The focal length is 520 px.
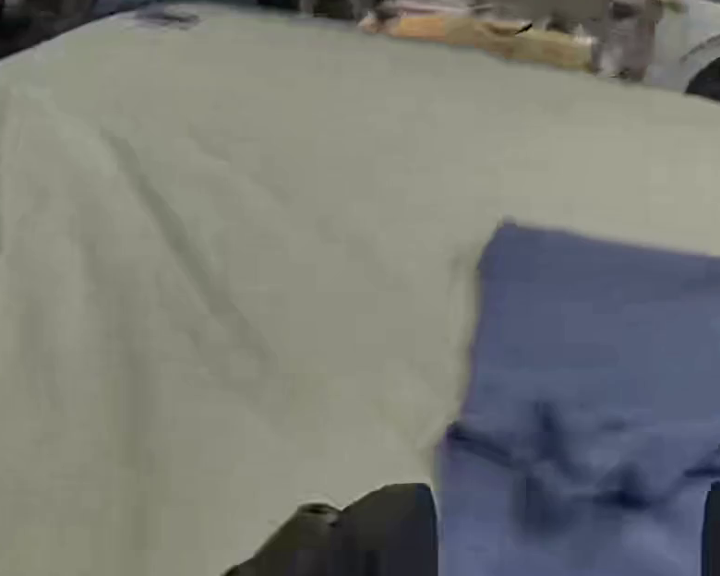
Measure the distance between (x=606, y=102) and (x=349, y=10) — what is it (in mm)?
1012

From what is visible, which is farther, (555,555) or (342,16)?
(342,16)

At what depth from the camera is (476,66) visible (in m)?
0.753

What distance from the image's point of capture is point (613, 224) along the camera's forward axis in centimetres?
38.0

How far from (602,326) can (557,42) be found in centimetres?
131.8

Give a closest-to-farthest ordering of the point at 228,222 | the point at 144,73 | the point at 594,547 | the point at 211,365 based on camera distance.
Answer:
the point at 594,547, the point at 211,365, the point at 228,222, the point at 144,73

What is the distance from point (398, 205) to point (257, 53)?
0.458 metres

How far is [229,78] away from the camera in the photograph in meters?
0.615

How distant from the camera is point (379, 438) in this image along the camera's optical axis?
9.24 inches

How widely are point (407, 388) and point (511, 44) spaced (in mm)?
1387

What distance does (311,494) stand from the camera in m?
0.213

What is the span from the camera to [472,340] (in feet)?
0.919

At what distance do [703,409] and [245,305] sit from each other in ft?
0.846

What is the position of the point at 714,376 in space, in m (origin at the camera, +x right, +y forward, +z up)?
(0.194, 0.245, -0.054)

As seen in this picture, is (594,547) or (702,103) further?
(702,103)

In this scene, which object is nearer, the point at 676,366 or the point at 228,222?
the point at 676,366

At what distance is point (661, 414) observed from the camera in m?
0.229

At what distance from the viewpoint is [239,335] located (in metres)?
0.284

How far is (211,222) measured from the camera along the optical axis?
0.367 meters

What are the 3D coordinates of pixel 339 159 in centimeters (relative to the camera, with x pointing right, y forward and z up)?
(-2.1, 44.9, 10.8)

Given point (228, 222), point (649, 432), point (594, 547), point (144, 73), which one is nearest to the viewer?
point (594, 547)

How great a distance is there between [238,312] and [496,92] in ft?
1.625

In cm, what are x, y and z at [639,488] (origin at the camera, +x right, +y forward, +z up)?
(11.5, 19.7, -9.2)
